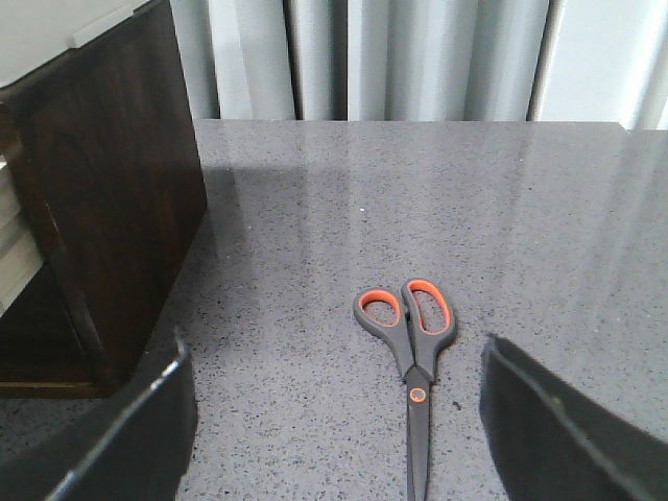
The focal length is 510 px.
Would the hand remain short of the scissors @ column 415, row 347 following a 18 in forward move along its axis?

no

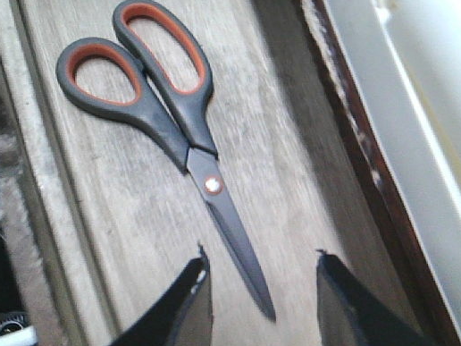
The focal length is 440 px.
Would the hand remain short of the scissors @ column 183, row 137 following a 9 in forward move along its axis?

no

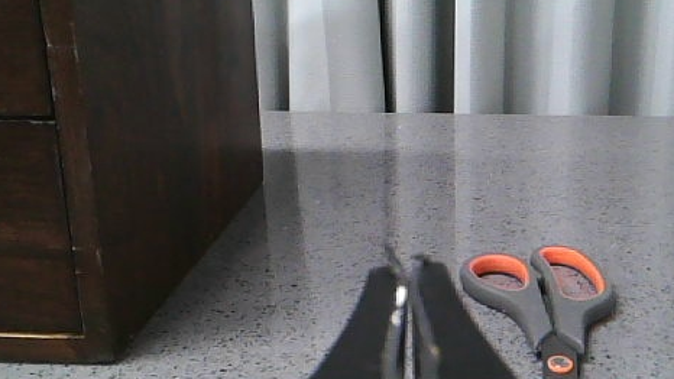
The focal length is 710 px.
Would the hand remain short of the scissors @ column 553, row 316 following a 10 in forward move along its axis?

no

